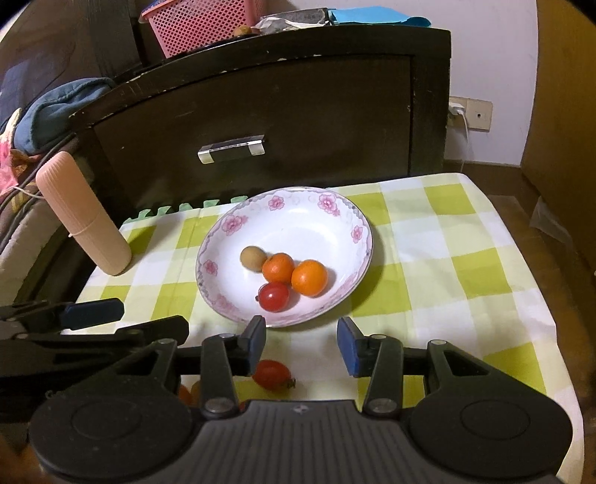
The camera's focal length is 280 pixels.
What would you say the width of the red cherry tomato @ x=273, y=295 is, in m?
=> 0.029 metres
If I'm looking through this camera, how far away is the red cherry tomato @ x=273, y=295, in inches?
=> 9.6 inches
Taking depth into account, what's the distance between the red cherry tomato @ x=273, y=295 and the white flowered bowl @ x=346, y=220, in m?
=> 0.116 metres
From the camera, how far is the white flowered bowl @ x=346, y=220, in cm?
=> 29.5 centimetres
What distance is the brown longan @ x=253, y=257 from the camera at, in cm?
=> 27.6 centimetres
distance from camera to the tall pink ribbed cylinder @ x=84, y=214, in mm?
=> 257 millimetres
